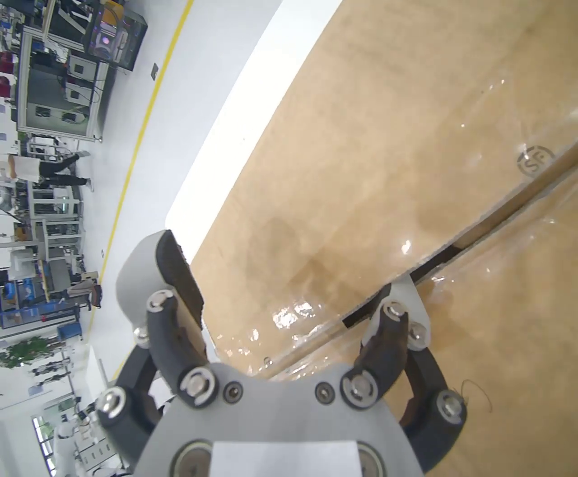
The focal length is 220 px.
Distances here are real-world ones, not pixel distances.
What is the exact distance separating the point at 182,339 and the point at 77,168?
17.344ft

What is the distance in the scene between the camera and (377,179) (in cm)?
9.8

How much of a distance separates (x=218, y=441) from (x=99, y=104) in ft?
11.810

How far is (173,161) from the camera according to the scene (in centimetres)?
168.6

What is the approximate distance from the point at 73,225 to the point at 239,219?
17.545 ft

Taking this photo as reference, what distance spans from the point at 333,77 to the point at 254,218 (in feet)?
0.310

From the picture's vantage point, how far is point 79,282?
3446 mm

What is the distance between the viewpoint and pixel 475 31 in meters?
0.071

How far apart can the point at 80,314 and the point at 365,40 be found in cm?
676.0

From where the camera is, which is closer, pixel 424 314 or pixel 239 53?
pixel 424 314

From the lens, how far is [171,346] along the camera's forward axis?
0.225 feet

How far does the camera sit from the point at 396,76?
9.2cm

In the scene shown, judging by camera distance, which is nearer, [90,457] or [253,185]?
[253,185]

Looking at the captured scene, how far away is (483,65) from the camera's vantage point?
0.072 metres

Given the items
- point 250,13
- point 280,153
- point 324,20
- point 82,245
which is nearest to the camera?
point 280,153

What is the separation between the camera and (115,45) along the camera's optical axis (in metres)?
1.833

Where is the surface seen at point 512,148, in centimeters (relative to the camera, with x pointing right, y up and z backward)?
(8.4, 3.4, -7.1)

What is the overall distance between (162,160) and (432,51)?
2.105 meters

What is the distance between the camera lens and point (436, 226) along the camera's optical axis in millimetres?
85

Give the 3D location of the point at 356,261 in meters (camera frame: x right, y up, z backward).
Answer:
(0.037, -0.010, -0.107)

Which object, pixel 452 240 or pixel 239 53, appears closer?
pixel 452 240

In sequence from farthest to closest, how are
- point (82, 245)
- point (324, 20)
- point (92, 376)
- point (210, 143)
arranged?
1. point (82, 245)
2. point (92, 376)
3. point (210, 143)
4. point (324, 20)

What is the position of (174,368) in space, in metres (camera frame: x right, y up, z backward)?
(-0.032, -0.039, -0.063)
